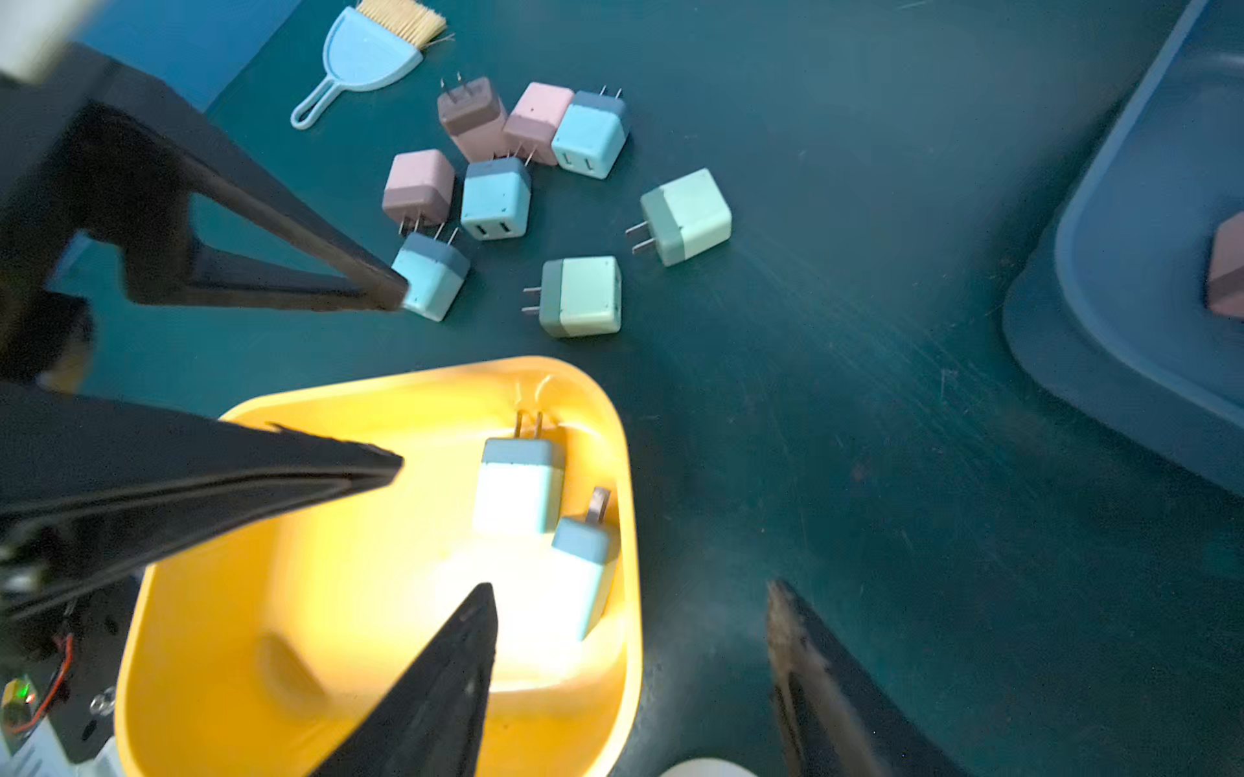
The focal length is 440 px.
Query: How wide must the gripper open to fit around the blue cube at (499, 182), in cm?
Result: Close to 4.5 centimetres.
Query: For the light blue dustpan at (369, 57) and the blue cube at (499, 182), whose distance to the camera is larger?
Result: The farther one is the light blue dustpan.
Query: How far does the pink cube at (541, 106) lie from the point of view of this shot, in cm?
Result: Estimated at 31.3 centimetres.
